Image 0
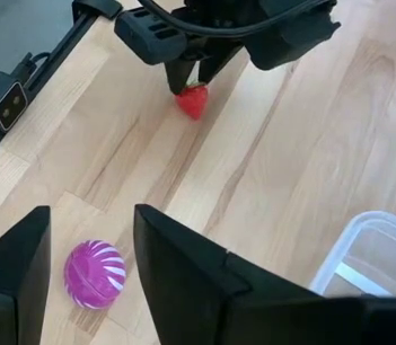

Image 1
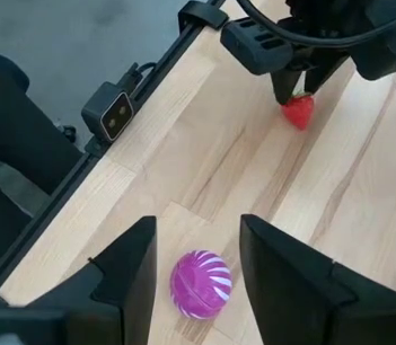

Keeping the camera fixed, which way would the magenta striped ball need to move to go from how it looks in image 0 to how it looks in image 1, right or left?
right
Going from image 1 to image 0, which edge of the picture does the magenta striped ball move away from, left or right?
right
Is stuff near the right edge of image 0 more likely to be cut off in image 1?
yes
